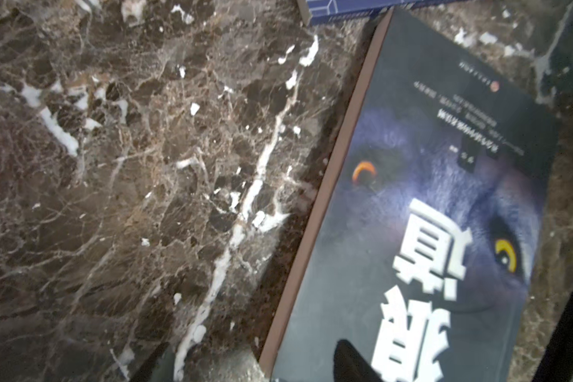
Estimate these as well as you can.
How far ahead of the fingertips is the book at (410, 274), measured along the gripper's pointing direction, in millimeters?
52 millimeters
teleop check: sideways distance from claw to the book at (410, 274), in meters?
0.091 meters right
